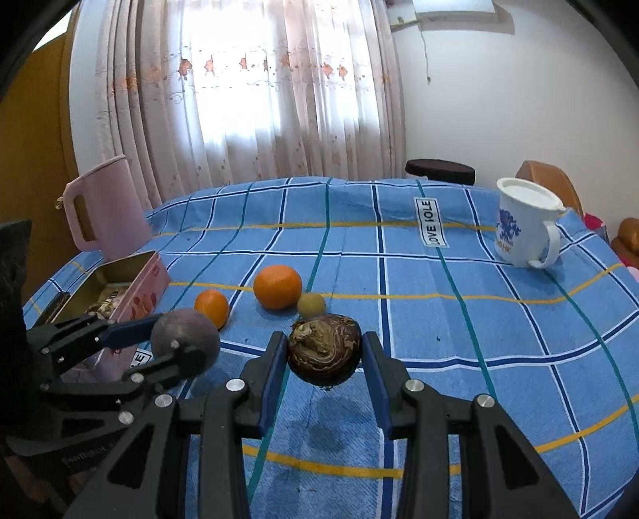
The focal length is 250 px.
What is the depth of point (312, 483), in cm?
10.2
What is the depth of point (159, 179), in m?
0.886
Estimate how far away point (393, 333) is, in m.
0.190
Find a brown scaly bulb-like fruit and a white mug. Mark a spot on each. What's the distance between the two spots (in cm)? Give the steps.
Brown scaly bulb-like fruit: at (324, 349), depth ≈ 10.8 cm
White mug: at (523, 224), depth ≈ 21.3 cm
Gap across the image ≈ 25.6 cm
Depth gap = 21.3 - 10.8 = 10.5 cm
Distance = √(gap across the image² + depth gap²) = √(25.6² + 10.5²) = 27.7 cm
